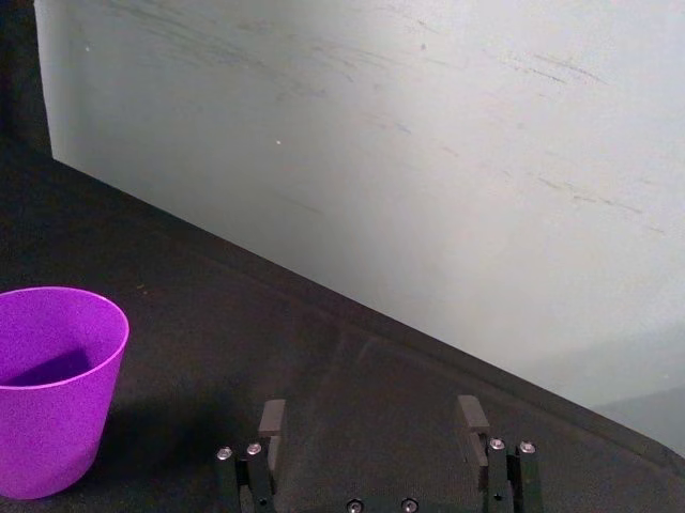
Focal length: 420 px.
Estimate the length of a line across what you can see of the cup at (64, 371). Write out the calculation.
Actual span ≈ 9.9 cm
Opposite edges: (64, 288), (64, 488)
Apparent span = 488 - 288 = 200 px
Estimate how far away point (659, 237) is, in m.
0.580
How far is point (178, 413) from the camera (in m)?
0.264
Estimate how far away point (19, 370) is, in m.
0.202
